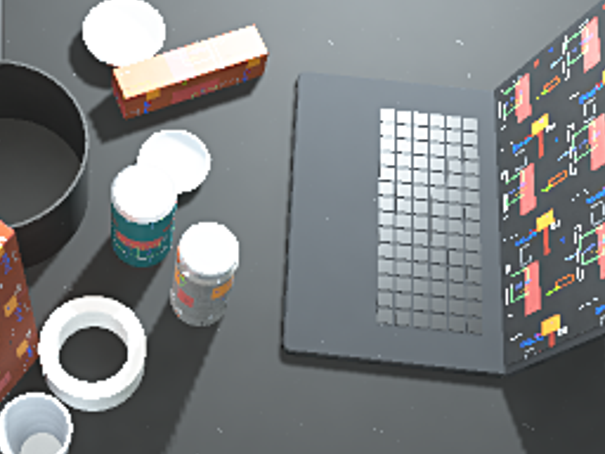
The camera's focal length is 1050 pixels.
the spot at x=386, y=280 observed depth ... 1153 mm
sensor-to-spot at x=209, y=166 distance ... 1174 mm
sensor-to-bowl at x=178, y=157 distance ... 1187 mm
